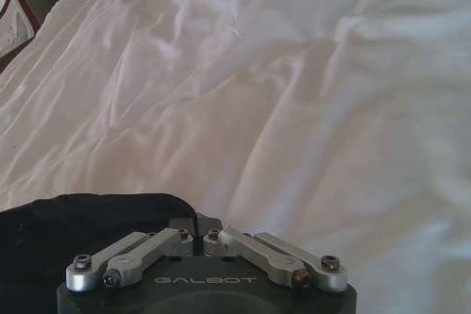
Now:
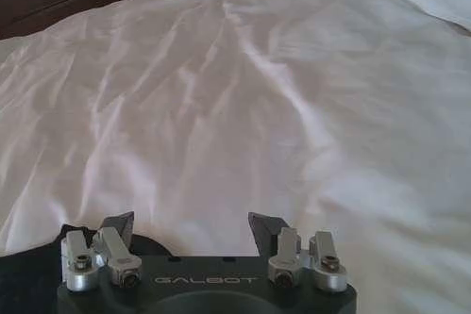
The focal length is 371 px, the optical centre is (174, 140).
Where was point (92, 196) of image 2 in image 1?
[182, 28]
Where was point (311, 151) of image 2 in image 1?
out of view
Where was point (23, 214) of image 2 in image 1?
[128, 57]
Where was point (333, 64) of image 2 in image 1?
out of view
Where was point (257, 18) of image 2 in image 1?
out of view
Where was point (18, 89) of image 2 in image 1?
[105, 5]
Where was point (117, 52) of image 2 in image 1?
out of view
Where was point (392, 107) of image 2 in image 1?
out of view
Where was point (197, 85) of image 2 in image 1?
out of view
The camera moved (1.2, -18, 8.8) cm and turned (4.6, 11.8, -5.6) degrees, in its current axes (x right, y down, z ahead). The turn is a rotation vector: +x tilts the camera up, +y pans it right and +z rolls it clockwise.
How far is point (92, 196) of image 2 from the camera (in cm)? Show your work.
In image 1: (182, 28)
Lens distortion: small
Without the rotation = (182, 28) rotated by (-4.6, -11.8, 5.6) degrees = (115, 56)
Shift in y = 56 - 196 = -140 px
Pixels from centre = 56 - 140 = -84 px
Depth = (focal length * move down - pixels from centre * move ahead) / shift = (371 * (-18) - (-84) * 8.8) / (-140) = (-6678 - (-739.2)) / (-140) = -5938.8 / (-140) = 42.4 cm
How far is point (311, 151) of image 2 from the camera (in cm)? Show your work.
In image 1: out of view, so can't triangulate
Depth by eye ~ 37.7 cm
